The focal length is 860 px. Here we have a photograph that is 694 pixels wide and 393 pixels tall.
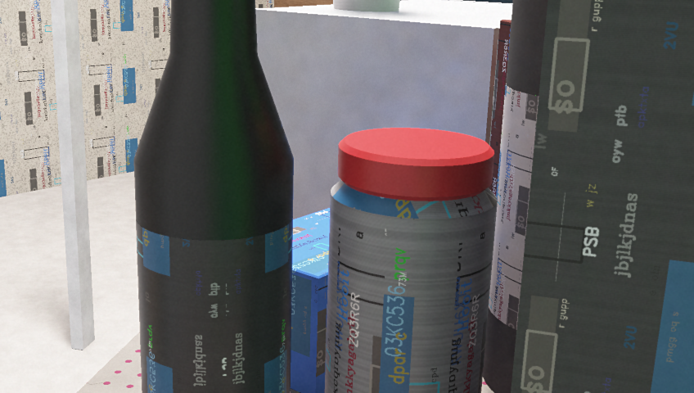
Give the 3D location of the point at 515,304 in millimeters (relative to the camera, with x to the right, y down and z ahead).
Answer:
(82, 52, 419)

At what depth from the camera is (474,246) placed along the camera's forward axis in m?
0.306

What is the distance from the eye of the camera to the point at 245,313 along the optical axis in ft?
1.038

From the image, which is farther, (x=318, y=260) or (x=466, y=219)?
(x=318, y=260)

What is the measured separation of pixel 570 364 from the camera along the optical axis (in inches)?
10.05

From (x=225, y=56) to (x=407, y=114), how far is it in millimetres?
263

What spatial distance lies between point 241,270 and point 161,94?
0.069 metres

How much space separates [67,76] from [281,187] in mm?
2082

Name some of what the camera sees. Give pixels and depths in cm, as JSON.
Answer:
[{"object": "jar", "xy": [409, 262], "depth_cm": 30.0}]

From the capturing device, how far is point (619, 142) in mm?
235

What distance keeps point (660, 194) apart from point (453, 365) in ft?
0.365

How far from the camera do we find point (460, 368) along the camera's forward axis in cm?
31.8

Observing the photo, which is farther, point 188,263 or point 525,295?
point 188,263

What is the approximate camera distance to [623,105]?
23.2 centimetres

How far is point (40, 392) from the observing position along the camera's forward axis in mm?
2231

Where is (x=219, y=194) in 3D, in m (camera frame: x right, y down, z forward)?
(-0.045, -0.001, 0.301)

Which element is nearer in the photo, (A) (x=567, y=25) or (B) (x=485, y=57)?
(A) (x=567, y=25)

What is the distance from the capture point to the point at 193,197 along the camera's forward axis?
0.301 meters
